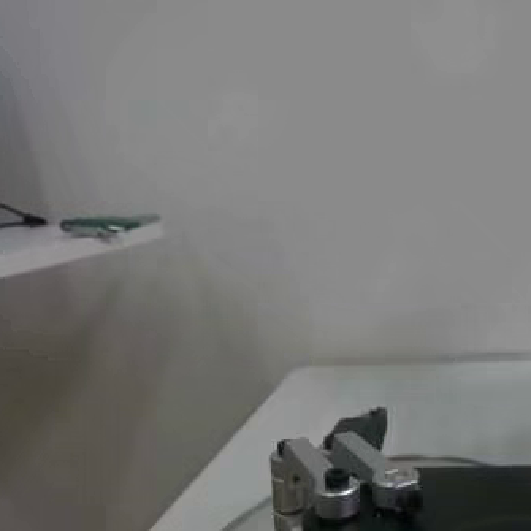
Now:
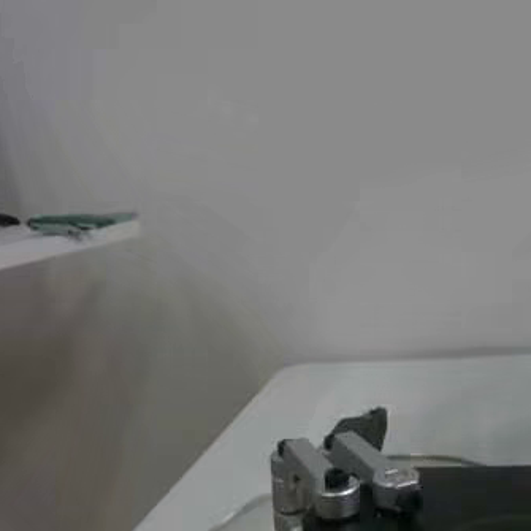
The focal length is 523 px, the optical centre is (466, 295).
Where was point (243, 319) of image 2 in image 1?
[257, 320]
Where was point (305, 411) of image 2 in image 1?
[317, 411]
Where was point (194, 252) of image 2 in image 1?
[210, 255]
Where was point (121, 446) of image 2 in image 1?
[134, 442]
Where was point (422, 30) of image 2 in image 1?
[438, 44]
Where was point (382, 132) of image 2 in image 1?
[397, 141]
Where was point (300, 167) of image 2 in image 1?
[316, 174]
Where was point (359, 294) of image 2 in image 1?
[370, 298]
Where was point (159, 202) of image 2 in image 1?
[178, 205]
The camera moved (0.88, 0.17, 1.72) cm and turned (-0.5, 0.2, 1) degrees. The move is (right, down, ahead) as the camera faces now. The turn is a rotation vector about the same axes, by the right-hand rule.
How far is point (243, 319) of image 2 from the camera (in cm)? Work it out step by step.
Match in image 1: (257, 320)
Lens distortion: small
With the camera's turn undone = (257, 320) rotated by (0.5, -0.2, -1) degrees = (255, 319)
Shift in x = 255 - 243 = 12 px
Pixels from centre = 255 - 466 = -211 px
Depth = (focal length * move right - pixels from centre * move ahead) / shift = (523 * 0.88 - (-211) * 1.72) / 12 = (460.24 - (-362.92)) / 12 = 823.16 / 12 = 68.6 cm
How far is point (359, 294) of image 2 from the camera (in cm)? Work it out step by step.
Match in image 1: (370, 298)
Lens distortion: small
With the camera's turn undone = (370, 298) rotated by (0.5, -0.2, -1) degrees = (368, 295)
Shift in x = 368 - 359 = 9 px, too small to triangulate
Depth by eye: about 67.5 cm
